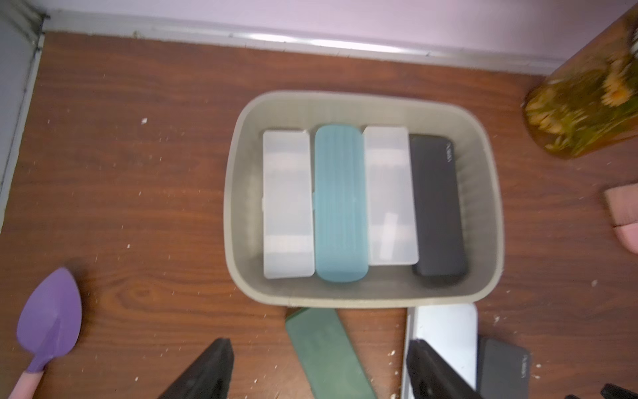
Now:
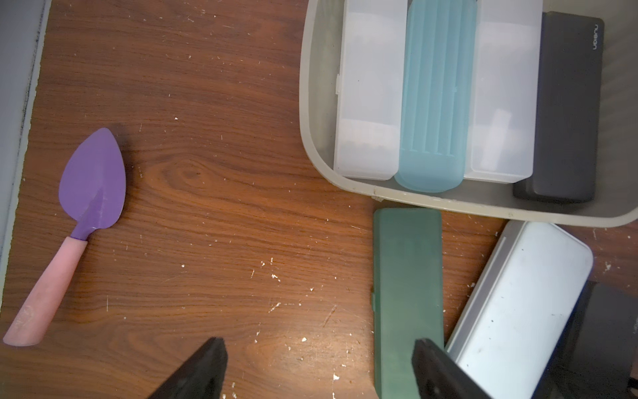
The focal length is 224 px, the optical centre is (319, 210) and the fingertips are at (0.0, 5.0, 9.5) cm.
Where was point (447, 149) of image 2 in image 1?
[353, 246]
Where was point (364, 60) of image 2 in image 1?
[280, 186]
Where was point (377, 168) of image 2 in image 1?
[298, 270]
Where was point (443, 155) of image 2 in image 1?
[351, 251]
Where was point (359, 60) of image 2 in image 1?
[276, 187]
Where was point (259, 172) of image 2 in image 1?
[203, 282]
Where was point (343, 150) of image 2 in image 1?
[269, 259]
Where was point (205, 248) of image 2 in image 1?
[157, 358]
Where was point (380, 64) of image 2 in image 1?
[293, 187]
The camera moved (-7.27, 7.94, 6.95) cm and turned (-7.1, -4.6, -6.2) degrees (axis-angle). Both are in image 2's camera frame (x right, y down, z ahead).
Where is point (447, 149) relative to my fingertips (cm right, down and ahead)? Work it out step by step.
In image 1: (353, 246)
Lens distortion: small
Without the rotation = (353, 246) rotated by (7.1, 4.6, 6.2) degrees = (368, 223)
Disparity in x = 368 - 447 = -79 px
Pixels from centre = 368 - 319 = 49 px
Depth = (focal length * move right - pixels from centre * move ahead) / disparity = (224 * (-7.27) - 49 * 6.95) / (-79) = (-1628.48 - 340.55) / (-79) = -1969.03 / (-79) = 24.9 cm
Right of the camera: about 14.3 cm
Down from the camera: about -6.3 cm
From the fingertips = (right, down, depth) - fingertips = (14.3, -6.3, 24.9) - (0.0, 5.0, 9.5) = (14.3, -11.3, 15.4) cm
Between the fingers? no
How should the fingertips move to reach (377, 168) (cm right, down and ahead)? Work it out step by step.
In image 1: (298, 270)
Lens distortion: small, but non-square pixels can throw off triangulation
Depth: about 23.9 cm
Right of the camera: about 6.2 cm
Down from the camera: about -4.2 cm
From the fingertips = (right, down, depth) - fingertips = (6.2, -4.2, 23.9) - (0.0, 5.0, 9.5) = (6.2, -9.2, 14.4) cm
Between the fingers? no
